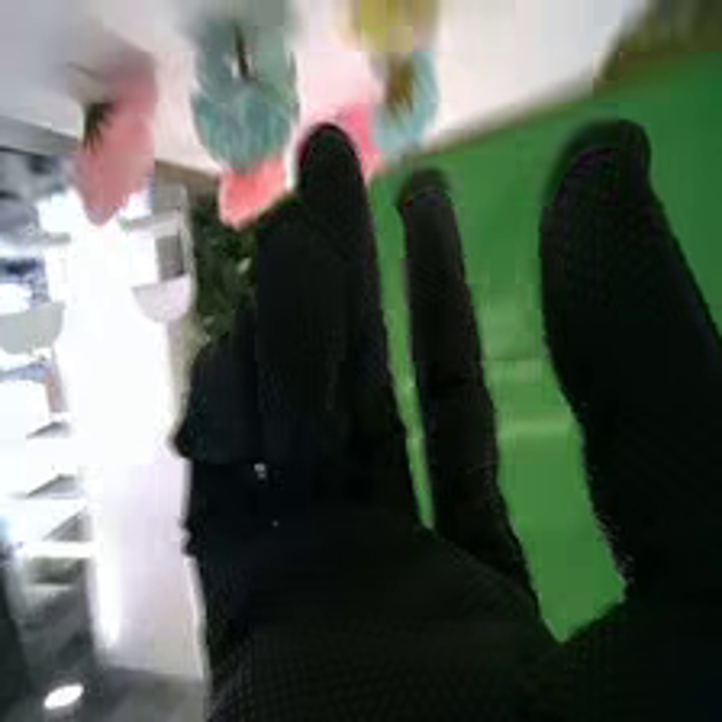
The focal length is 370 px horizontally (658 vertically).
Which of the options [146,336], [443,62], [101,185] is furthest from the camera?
[146,336]

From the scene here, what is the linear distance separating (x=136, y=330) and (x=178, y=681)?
5.721ft

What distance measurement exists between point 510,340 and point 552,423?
20.3 centimetres

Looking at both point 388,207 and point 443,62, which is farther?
point 388,207

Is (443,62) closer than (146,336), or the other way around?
(443,62)

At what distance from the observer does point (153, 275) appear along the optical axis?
2886 mm

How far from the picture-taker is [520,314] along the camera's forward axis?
118.3 cm

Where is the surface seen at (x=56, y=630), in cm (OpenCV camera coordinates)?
(-334.1, 165.9, 391.7)

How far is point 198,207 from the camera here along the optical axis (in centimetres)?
300.6

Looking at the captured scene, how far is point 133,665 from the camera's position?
3.248 metres

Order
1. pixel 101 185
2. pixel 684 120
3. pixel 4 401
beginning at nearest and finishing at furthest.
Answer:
pixel 101 185, pixel 684 120, pixel 4 401

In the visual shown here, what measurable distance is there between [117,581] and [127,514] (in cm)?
39.9

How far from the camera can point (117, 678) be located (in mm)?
3367

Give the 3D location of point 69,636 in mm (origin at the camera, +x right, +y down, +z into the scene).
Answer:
(-3118, 1655, 3813)

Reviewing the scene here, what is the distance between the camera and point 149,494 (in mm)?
3061

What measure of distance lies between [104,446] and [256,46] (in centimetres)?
374.4

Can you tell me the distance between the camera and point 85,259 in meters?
3.013

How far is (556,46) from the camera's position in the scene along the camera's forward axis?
0.229 metres

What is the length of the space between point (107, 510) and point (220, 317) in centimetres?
140.9

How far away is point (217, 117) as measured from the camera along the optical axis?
5.68 inches

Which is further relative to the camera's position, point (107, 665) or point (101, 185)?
point (107, 665)

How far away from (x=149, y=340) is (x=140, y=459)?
1.955 ft

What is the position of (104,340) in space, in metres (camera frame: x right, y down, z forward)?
(-2.185, -0.087, 3.038)
